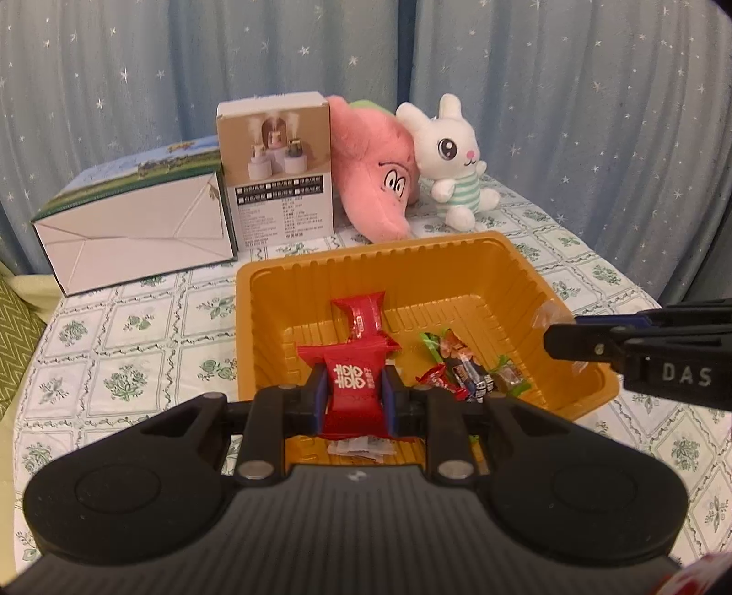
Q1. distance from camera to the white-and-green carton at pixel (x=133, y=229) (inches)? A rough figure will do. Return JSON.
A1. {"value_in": 13}

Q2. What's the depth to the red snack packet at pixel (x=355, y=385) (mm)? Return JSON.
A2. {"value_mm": 141}

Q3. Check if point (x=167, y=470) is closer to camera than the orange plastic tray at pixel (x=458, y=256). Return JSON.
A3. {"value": true}

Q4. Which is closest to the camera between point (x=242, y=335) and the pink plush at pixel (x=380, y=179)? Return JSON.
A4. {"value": "point (x=242, y=335)"}

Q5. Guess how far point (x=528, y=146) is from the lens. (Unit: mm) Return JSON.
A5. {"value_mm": 677}

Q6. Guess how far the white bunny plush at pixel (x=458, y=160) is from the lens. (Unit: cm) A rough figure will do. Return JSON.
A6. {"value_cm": 41}

